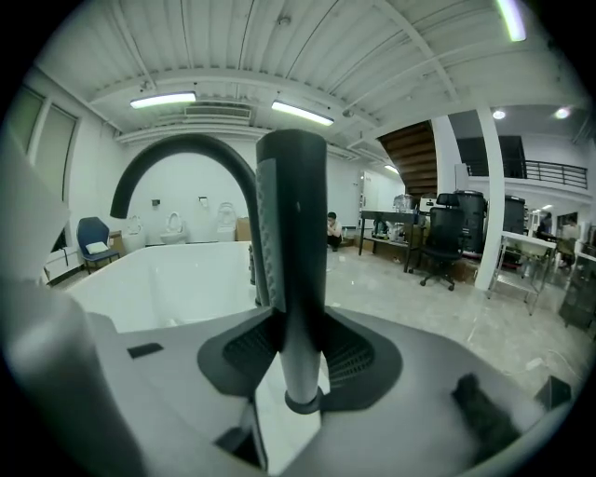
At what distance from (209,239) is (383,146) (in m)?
4.948

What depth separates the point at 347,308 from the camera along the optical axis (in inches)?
45.43

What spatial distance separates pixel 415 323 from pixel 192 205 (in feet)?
13.824

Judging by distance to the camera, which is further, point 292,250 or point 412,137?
point 412,137

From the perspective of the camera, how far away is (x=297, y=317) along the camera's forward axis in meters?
0.075

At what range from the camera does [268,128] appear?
308.1 cm

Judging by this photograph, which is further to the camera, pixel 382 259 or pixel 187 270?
pixel 382 259

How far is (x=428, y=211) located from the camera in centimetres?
245.8

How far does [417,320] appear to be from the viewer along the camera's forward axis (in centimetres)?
88.1

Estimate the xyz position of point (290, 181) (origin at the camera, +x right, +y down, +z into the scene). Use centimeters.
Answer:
(-0.5, -2.9, 6.9)

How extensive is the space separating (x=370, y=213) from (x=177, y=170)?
4.305 meters

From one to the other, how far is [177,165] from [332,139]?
411.8 centimetres

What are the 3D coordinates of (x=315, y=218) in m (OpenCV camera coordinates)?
(0.008, -0.010, 0.071)

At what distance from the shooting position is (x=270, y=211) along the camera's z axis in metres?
0.072

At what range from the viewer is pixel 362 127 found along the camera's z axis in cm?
274.9

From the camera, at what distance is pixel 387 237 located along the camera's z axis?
2652 mm

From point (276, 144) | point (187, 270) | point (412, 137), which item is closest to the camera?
point (276, 144)

